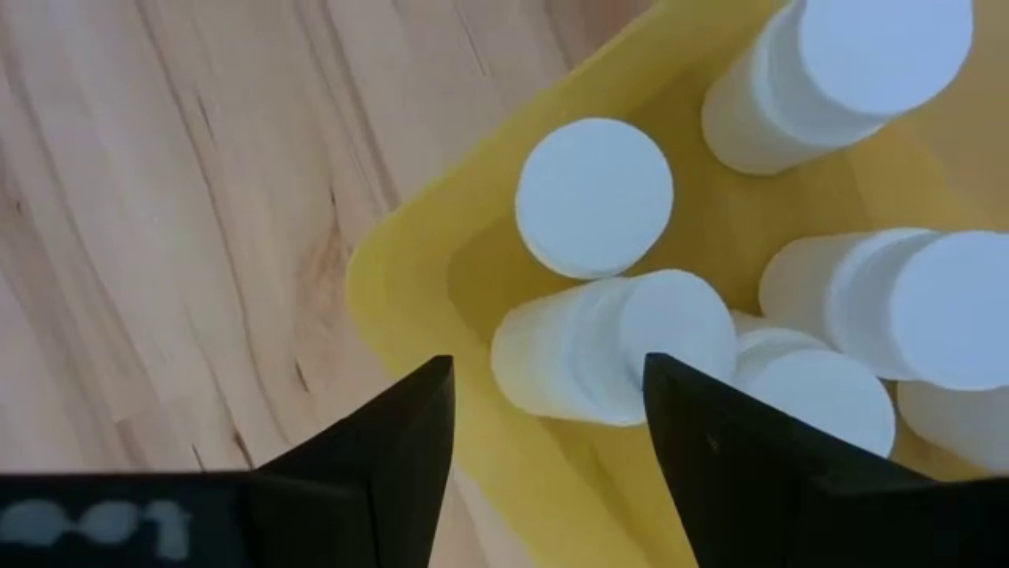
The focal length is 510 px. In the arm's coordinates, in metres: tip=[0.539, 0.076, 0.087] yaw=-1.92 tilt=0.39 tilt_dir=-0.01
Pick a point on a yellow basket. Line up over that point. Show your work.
Yellow basket: pixel (446, 270)
Spot straight below the gripper: (559, 365)
Offset right in the image ≈ -0.046 m
Offset up in the image ≈ 0.027 m
Image right, in the arm's axes = (cos(yaw), sin(yaw)) = (cos(-1.92), sin(-1.92)) = (-0.342, -0.940)
Image up, in the arm's axes = (-sin(yaw), cos(yaw)) = (0.940, -0.342)
Move = offset right × image right + offset up × image up = -0.046 × (-0.342, -0.940) + 0.027 × (0.940, -0.342) = (0.041, 0.034) m
New position = tip + move = (0.539, 0.076) + (0.041, 0.034) = (0.580, 0.110) m
Length of the move = √(0.041² + 0.034²) = 0.053 m
Already lined up (within 0.02 m)? 0.053 ≥ 0.02, so no
